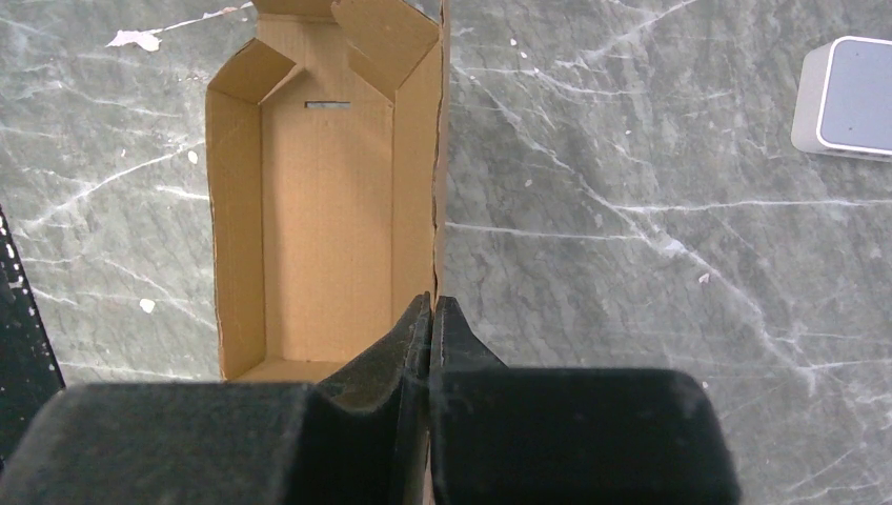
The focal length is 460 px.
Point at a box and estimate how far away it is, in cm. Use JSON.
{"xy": [844, 102], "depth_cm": 28.7}
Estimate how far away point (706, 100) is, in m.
0.307
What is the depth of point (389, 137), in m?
0.301
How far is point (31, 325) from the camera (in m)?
0.310
